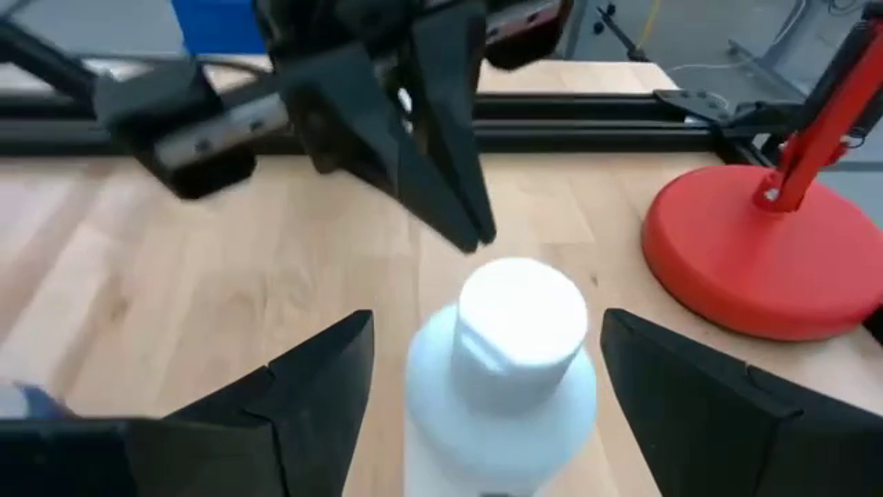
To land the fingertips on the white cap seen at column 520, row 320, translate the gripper 5 mm right, 11 mm up and 17 mm back.
